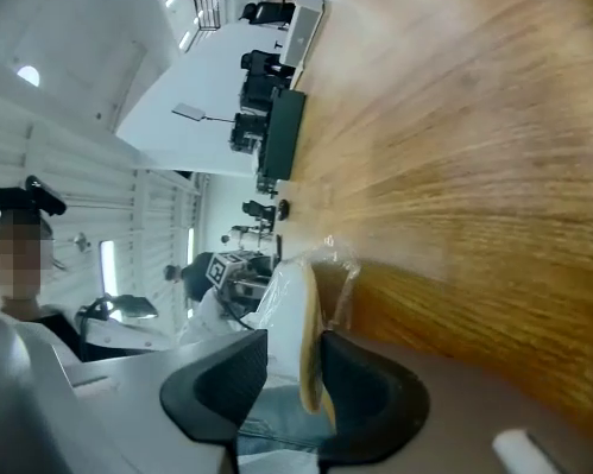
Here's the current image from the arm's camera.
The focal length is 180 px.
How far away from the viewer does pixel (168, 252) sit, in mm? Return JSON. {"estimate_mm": 3759}
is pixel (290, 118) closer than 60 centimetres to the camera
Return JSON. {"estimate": true}
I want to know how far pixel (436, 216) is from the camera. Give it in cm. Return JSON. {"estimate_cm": 7.4}
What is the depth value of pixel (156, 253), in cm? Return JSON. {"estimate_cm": 322.3}
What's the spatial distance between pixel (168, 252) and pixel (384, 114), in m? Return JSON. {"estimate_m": 4.842}
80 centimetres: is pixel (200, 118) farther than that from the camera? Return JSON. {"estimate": true}
